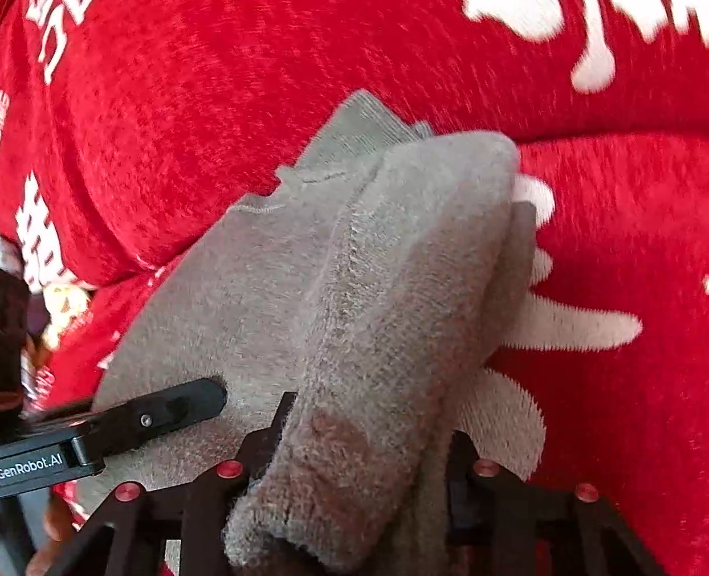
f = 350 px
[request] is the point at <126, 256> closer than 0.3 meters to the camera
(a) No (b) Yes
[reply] a
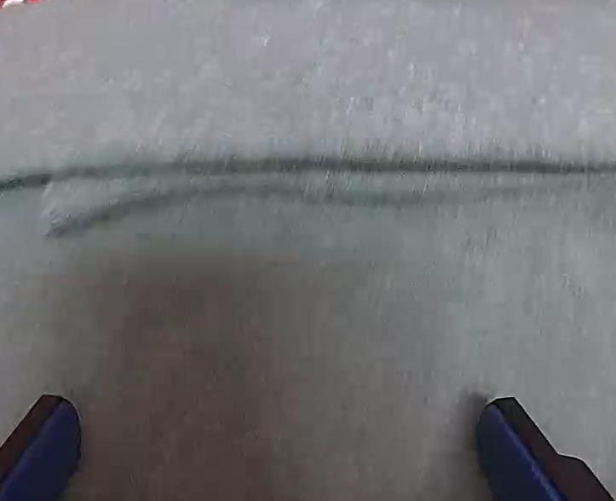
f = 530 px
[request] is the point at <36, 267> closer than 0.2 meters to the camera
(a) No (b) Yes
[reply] b
